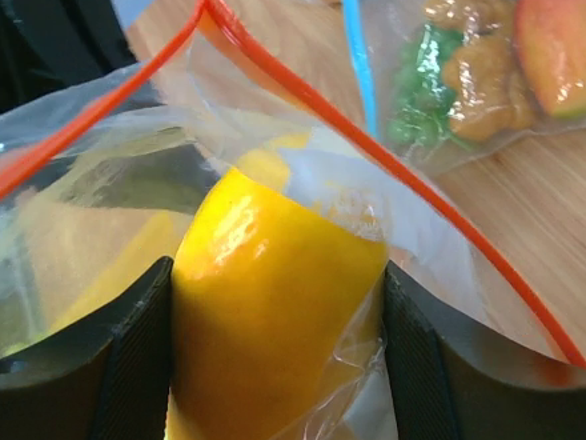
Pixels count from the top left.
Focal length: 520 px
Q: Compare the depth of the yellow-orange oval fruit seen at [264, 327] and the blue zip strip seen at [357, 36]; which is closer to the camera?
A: the yellow-orange oval fruit
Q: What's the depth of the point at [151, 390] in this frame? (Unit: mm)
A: around 105 mm
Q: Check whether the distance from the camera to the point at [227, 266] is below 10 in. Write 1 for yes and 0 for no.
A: 1
